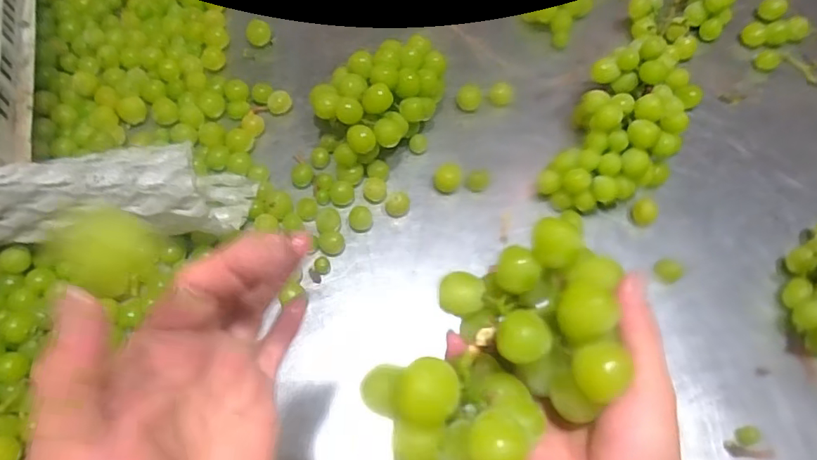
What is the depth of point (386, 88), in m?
0.52
